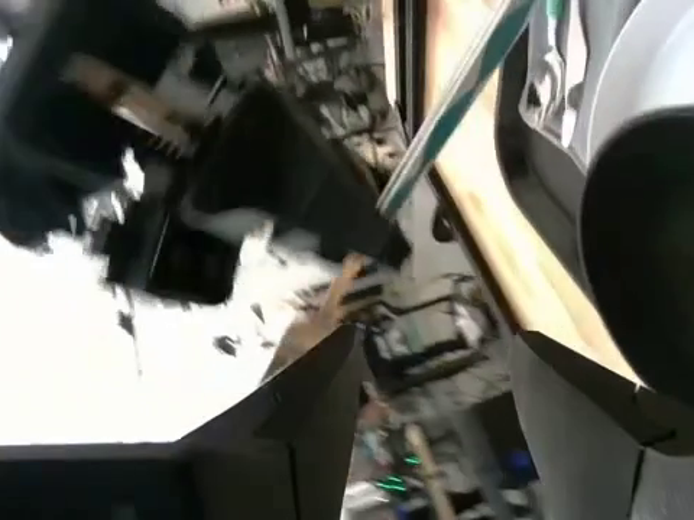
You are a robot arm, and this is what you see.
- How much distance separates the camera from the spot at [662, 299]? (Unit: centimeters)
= 25.1
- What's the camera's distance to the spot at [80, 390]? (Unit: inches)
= 131.4
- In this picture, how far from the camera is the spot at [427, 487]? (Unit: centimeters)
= 302.0
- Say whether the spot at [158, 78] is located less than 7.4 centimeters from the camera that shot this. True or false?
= false
